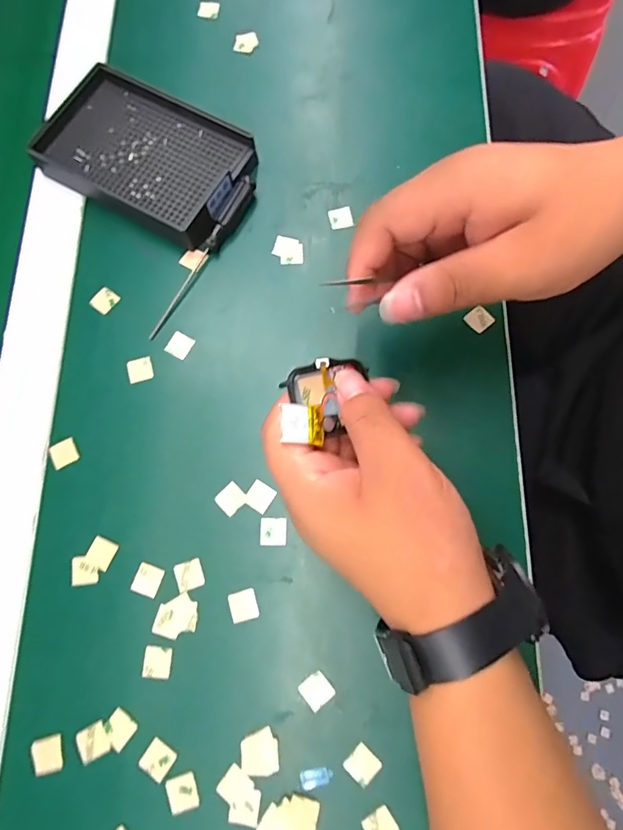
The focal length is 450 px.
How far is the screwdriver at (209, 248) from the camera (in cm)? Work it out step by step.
Edges: (246, 176), (153, 339)
Actual span across the view ≈ 12.9 cm
Apparent span = sqrt((246 - 153)^2 + (339 - 176)^2) = 188 px
Distance = focal length * actual span / apparent span = 450 * 12.9 / 188 = 30.9 cm
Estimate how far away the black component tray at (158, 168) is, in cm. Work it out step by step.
Edges: (57, 109), (248, 208)
Actual span across the view ≈ 15.5 cm
Apparent span = sqrt((248 - 57)^2 + (208 - 109)^2) = 215 px
Distance = focal length * actual span / apparent span = 450 * 15.5 / 215 = 32.4 cm
